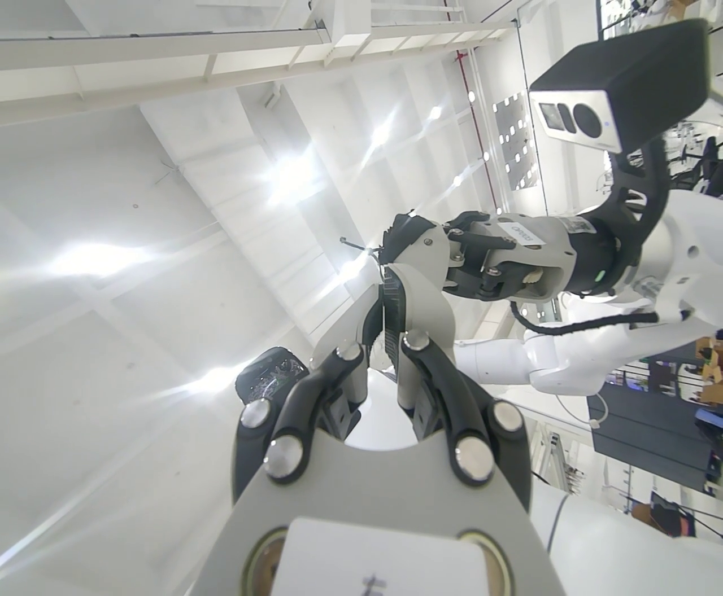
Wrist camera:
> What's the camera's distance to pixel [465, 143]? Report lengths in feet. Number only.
17.4
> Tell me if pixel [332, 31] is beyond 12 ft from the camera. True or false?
false
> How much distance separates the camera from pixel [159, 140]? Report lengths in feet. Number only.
7.3
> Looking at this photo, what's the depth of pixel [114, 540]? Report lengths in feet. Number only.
6.5
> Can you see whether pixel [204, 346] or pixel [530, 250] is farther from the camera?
pixel [204, 346]
